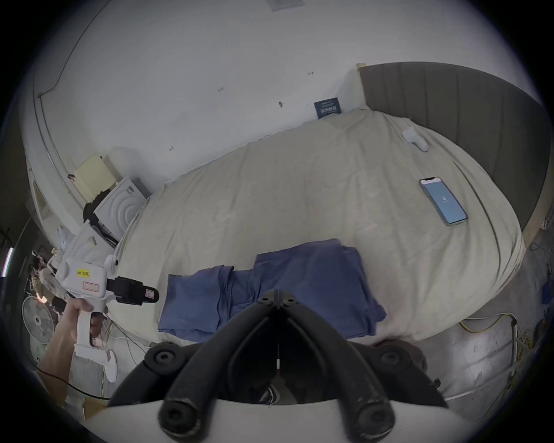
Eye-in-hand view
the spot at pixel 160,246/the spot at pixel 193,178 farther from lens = The spot at pixel 193,178.
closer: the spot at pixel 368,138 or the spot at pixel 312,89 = The spot at pixel 368,138.
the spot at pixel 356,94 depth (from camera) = 0.837 m.
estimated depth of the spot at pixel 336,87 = 0.825 m.
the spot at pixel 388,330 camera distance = 0.167 m.
